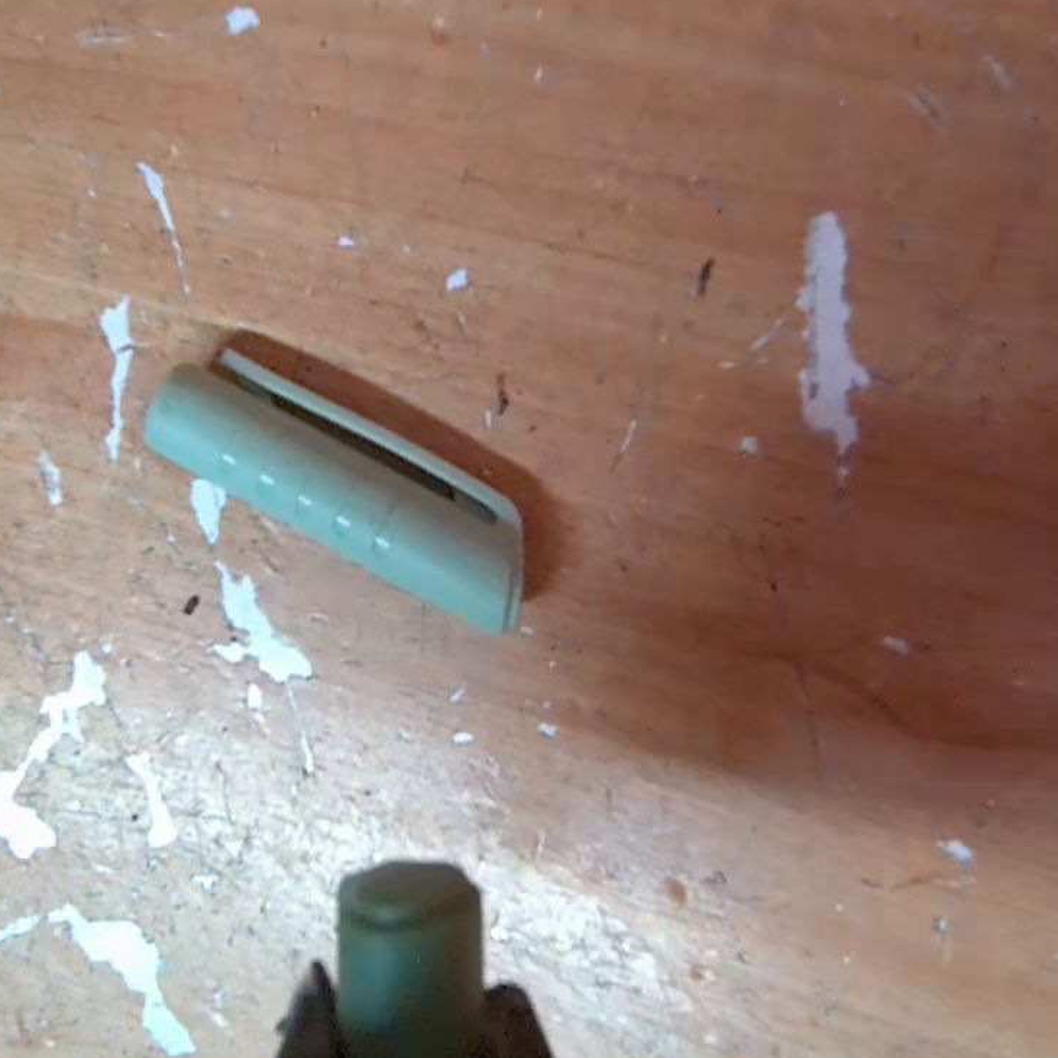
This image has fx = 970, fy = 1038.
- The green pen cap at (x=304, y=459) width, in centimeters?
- Approximately 1.7 cm
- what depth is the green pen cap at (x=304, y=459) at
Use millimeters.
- Approximately 135 mm
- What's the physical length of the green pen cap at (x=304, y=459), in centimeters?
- Approximately 5.6 cm
